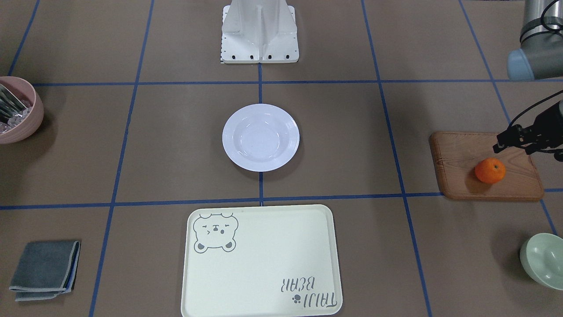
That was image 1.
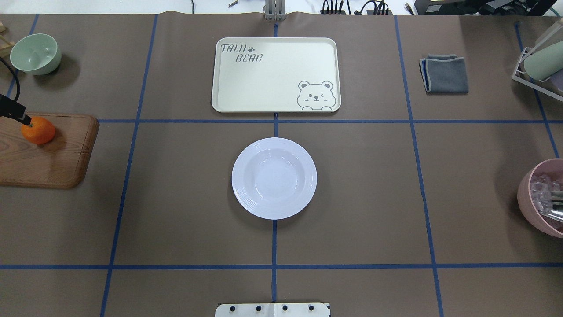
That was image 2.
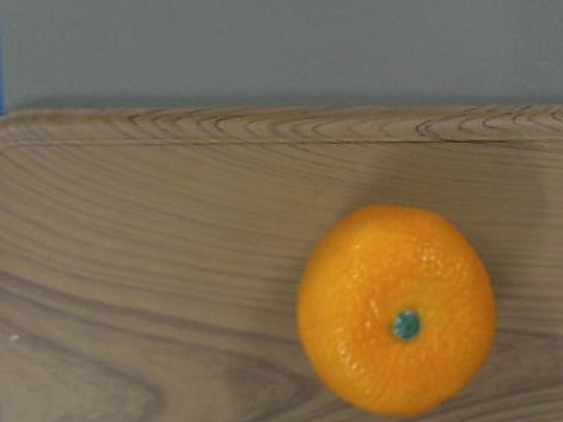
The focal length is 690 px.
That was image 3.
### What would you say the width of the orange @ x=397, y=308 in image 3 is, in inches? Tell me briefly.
I'd put it at 3 in.

